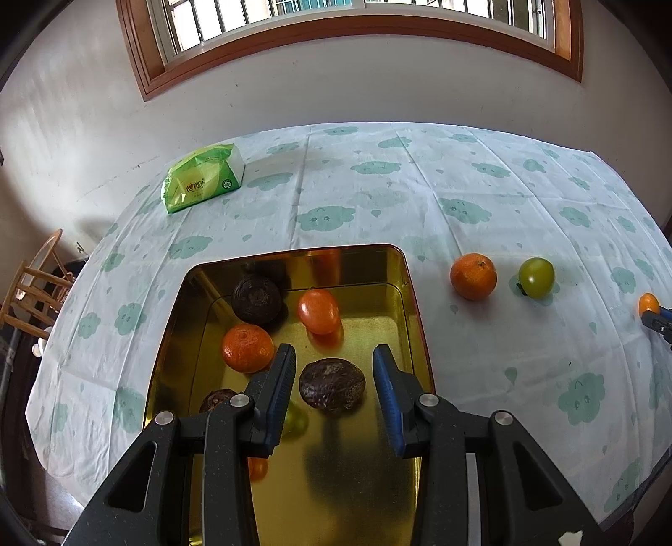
Q: Give me the width of the orange-red tomato at (318,311), please.
A: About 2.8 centimeters
Q: Determine the distance from the orange-red tomato at (318,311) to the green tomato at (535,274).
A: About 18.5 centimeters
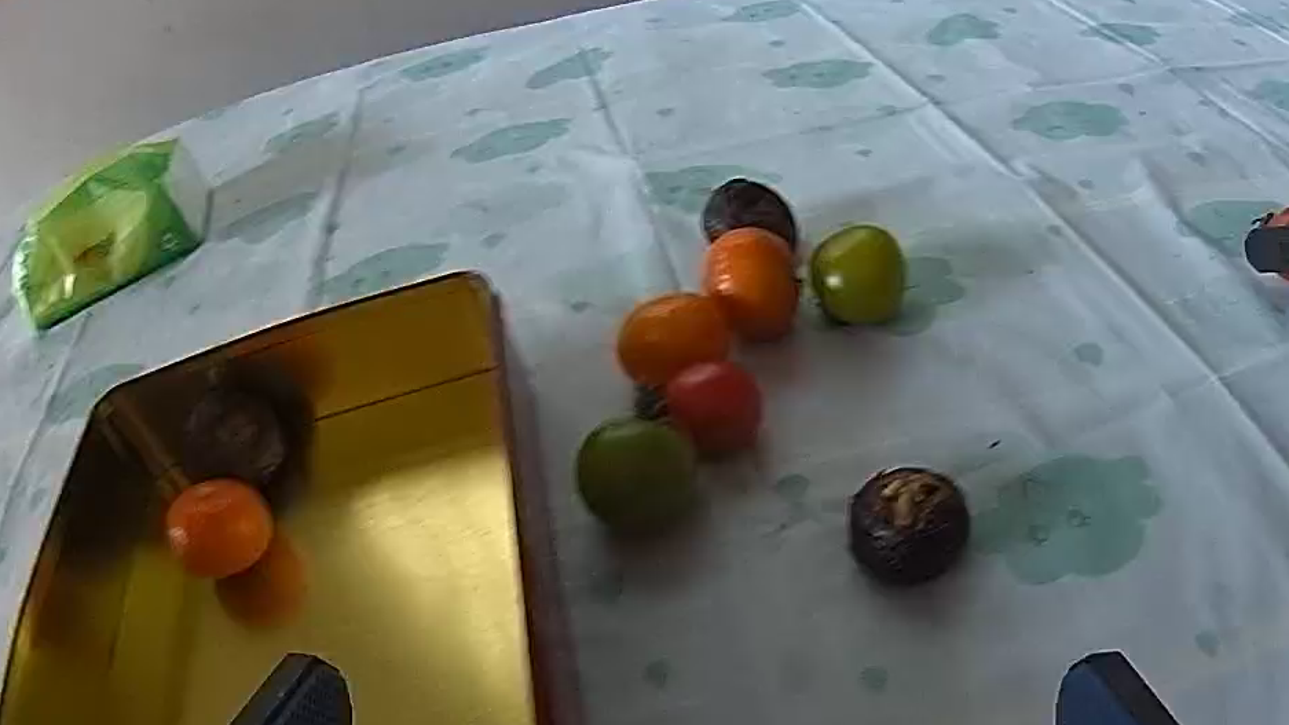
Q: Give me the width of the dark brown fruit at (905,522), please.
A: About 3.4 centimeters
Q: Determine the distance from the dark brown fruit at (905,522) to the green tissue pack at (127,216).
A: About 47.2 centimeters
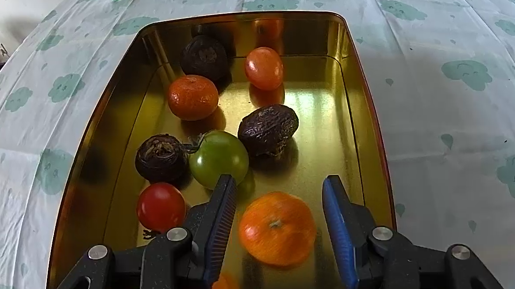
Q: Give me the width of the green tomato at (220,154), please.
A: About 3.2 centimeters
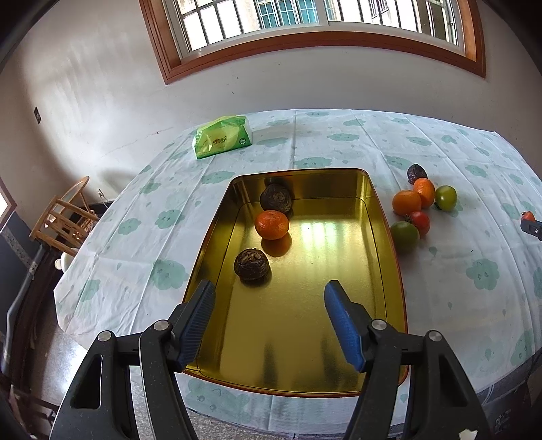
Q: Give me the width of the orange at (271,225), please.
A: About 3.8 centimeters
